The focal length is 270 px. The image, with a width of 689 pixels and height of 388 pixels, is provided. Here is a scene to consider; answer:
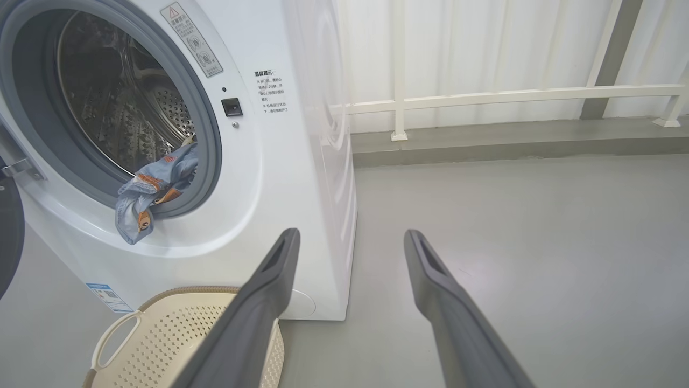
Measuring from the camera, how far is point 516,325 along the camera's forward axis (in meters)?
0.532

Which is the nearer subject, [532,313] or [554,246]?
[532,313]

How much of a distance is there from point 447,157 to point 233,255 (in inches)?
38.92

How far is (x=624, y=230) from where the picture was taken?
27.47 inches

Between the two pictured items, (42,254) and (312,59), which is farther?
(42,254)

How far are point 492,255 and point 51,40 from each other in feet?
3.184

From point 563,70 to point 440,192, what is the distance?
0.774 metres

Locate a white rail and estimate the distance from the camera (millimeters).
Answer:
(511,97), 1127 millimeters

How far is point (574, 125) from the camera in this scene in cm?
113.6

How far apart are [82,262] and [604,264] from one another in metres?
1.202

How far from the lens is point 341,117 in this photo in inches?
23.85

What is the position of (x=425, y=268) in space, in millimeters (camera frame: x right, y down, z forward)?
(28, 17, 86)

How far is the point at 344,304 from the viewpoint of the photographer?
0.555 metres

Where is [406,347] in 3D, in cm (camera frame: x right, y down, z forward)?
(13.1, 26.7, 52.8)

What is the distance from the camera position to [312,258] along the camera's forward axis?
46.2 centimetres

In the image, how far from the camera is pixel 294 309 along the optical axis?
55.4cm

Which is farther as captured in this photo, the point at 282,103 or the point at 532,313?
the point at 532,313

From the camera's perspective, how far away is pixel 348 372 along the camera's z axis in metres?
0.502
